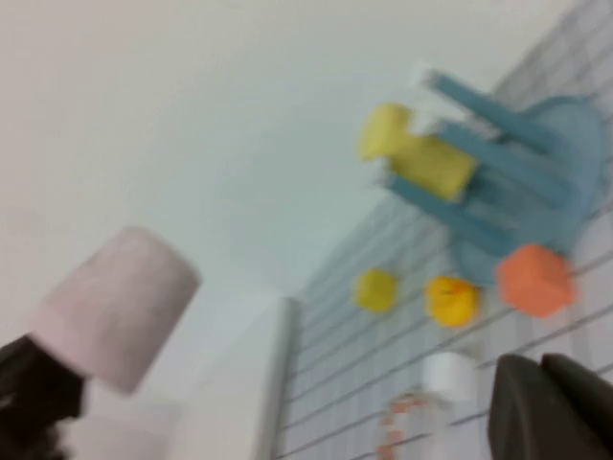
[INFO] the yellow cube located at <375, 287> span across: 4.5 centimetres.
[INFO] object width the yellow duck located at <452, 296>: 4.2 centimetres.
